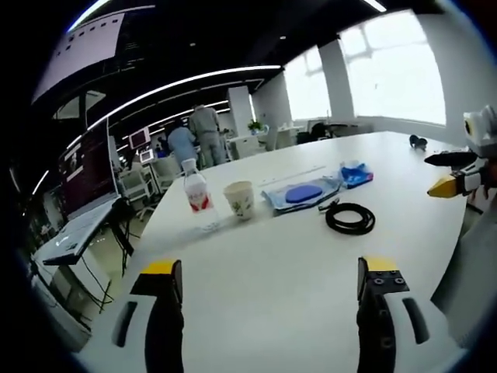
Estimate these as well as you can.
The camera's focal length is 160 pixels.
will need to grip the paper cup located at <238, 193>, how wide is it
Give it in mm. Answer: I'd say 59 mm.
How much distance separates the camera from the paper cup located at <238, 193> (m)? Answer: It's about 0.36 m away.
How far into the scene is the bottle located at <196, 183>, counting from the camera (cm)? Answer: Somewhere near 34 cm.
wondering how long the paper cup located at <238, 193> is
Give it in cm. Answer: Around 10 cm long.
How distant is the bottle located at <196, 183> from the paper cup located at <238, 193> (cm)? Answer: Approximately 10 cm.
